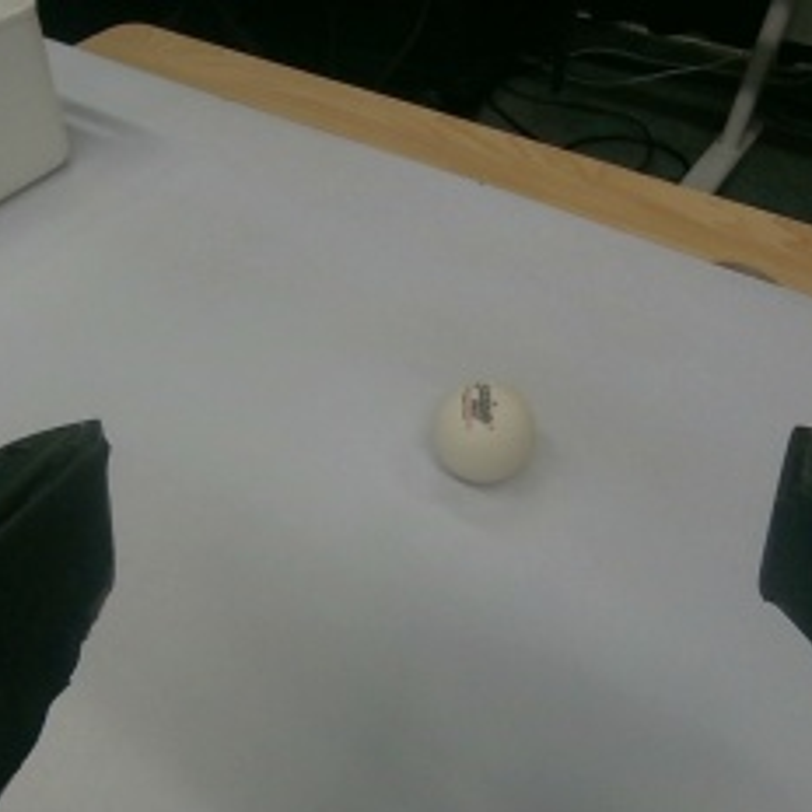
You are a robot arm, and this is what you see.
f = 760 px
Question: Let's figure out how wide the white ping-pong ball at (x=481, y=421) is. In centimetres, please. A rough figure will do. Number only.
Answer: 4

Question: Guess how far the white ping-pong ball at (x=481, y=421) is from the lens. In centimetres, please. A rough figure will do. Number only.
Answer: 28

